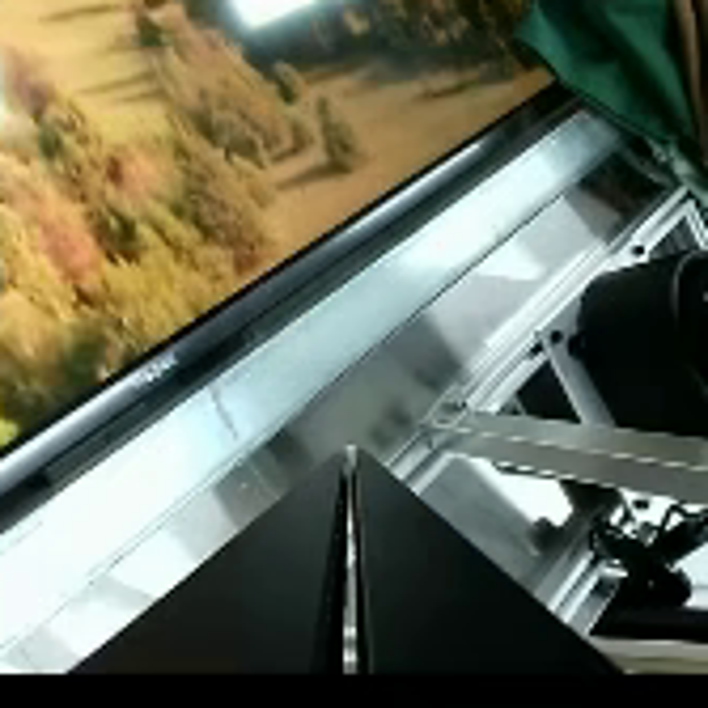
Is the surface at 540,44 nearer than 0.3 metres to the camera or not? (yes/no) Answer: No.
Give me the depth of the surface at 659,574. [m] A rough figure will do. Answer: Approx. 0.64 metres.
What's farther from the viewpoint: the surface at 108,328 or the surface at 595,6? Answer: The surface at 595,6.
